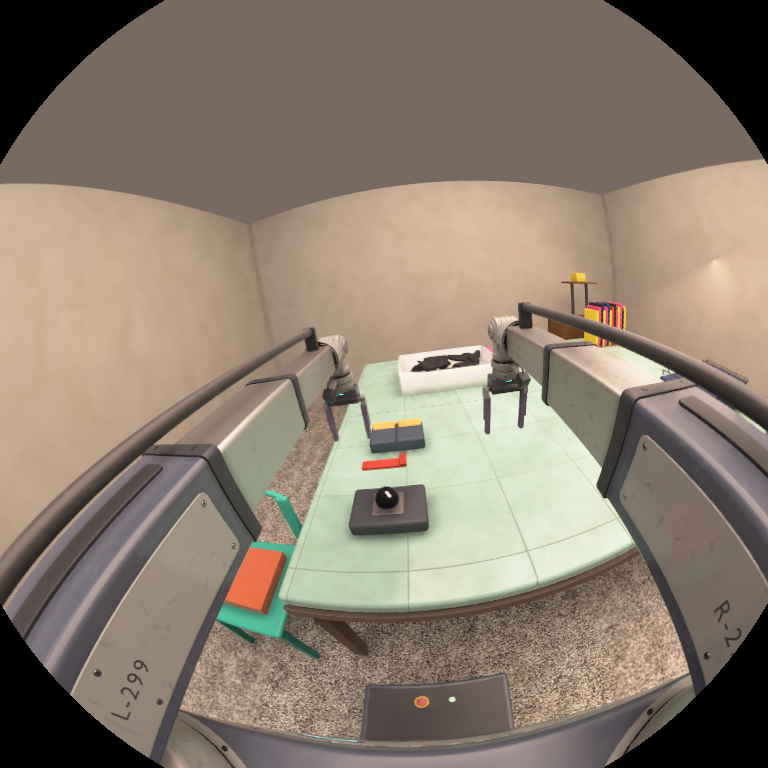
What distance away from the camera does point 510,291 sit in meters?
2.828

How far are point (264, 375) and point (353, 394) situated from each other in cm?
270.2

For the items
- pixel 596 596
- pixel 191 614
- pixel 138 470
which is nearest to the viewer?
pixel 191 614

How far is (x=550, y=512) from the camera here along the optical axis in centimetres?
58.9

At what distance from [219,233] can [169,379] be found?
1.653 metres

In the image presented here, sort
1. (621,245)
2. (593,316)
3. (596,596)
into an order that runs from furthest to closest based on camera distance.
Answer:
(621,245) → (593,316) → (596,596)

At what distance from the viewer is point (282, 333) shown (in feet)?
10.372

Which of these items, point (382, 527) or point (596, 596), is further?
point (596, 596)

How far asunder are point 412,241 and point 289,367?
2841mm

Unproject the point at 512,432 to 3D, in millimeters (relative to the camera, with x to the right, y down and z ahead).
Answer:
(531, 200, 1002)

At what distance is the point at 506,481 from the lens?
75.7cm

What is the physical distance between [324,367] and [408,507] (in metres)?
0.466

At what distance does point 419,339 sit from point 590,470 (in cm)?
258.1

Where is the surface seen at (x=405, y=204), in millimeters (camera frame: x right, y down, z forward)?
(244, -2039, 2548)

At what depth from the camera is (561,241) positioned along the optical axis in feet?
8.277

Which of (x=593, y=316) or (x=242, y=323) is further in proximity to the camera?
(x=242, y=323)

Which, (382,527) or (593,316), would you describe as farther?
(593,316)

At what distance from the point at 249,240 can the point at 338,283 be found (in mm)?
1332

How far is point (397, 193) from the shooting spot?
250.2cm

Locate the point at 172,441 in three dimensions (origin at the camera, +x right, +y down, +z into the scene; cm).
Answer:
(-152.2, 41.4, 146.4)

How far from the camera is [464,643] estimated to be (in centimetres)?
73.3

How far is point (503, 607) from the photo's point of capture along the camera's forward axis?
433 millimetres

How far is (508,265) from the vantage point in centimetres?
271.8
